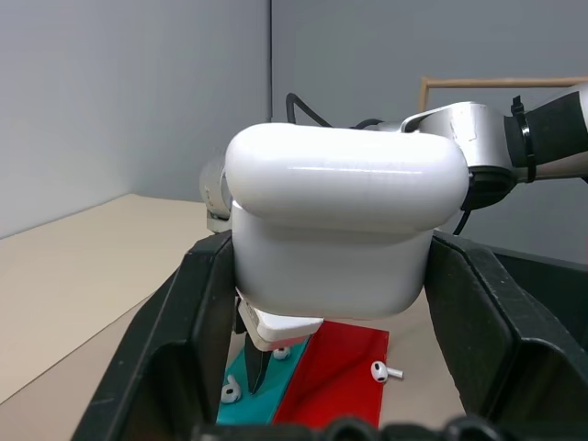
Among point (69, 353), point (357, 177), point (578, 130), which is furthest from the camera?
point (69, 353)

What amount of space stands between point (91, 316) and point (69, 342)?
50 millimetres

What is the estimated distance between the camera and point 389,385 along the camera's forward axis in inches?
12.61

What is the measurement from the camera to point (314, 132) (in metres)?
0.077

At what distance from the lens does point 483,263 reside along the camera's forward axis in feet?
0.242

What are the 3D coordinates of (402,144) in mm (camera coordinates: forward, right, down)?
(76, 23, -17)

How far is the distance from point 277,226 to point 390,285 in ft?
0.104

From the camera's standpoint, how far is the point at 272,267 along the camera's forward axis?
0.292 feet

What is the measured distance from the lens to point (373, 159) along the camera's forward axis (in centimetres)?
7.4

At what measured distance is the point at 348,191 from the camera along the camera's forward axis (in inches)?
2.89

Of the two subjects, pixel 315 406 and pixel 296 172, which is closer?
pixel 296 172

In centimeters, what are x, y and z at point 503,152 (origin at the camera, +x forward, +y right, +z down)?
(26.2, 15.3, -5.2)

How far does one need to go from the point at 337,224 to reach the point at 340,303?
2.4cm

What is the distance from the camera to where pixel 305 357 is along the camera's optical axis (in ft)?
1.047

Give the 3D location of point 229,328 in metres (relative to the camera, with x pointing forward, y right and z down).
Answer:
(0.086, -0.016, 0.025)

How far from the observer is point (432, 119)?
0.916 feet

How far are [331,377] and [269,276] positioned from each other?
0.898 ft

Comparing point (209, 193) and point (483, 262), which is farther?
point (209, 193)

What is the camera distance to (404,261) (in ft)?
0.285

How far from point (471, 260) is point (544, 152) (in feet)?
0.801

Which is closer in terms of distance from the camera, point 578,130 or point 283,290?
point 283,290

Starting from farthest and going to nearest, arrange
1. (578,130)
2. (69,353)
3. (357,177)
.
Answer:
(69,353) → (578,130) → (357,177)

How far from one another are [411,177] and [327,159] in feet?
0.057
